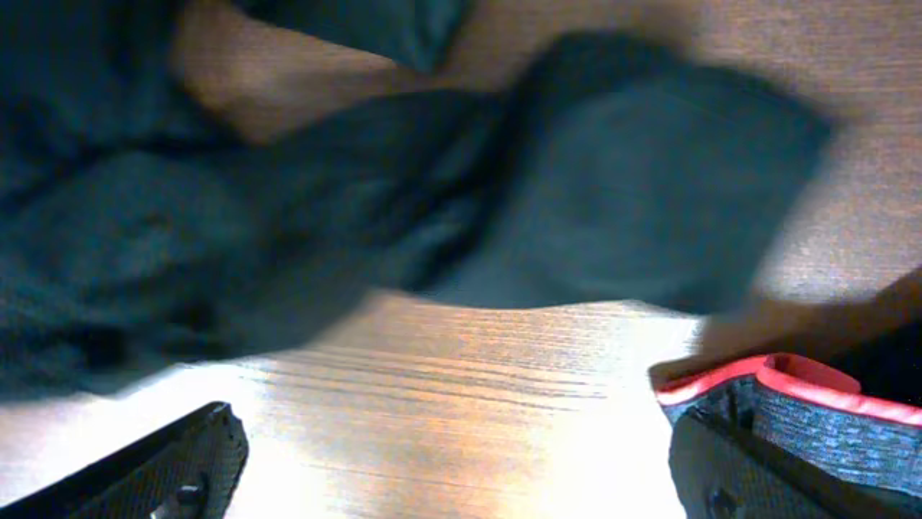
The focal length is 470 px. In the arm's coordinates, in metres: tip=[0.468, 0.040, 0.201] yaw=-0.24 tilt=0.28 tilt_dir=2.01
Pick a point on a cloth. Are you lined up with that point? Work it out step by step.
Cloth: at (597, 185)
Spot straight below the gripper: (514, 250)
Offset right in the picture ≈ 0.045 m
Offset up in the picture ≈ 0.039 m
Picture right, in the arm's axes = (cos(yaw), sin(yaw)) = (cos(-0.24), sin(-0.24)) = (0.971, -0.238)
Picture up, in the arm's axes = (-sin(yaw), cos(yaw)) = (0.238, 0.971)
Move = offset right × picture right + offset up × picture up = 0.045 × (0.971, -0.238) + 0.039 × (0.238, 0.971) = (0.053, 0.027) m
Goal = tip + move = (0.468, 0.040) + (0.053, 0.027) = (0.521, 0.067) m
Length of the move = √(0.053² + 0.027²) = 0.059 m
Lined up (within 0.02 m)? 0.059 ≥ 0.02, so no
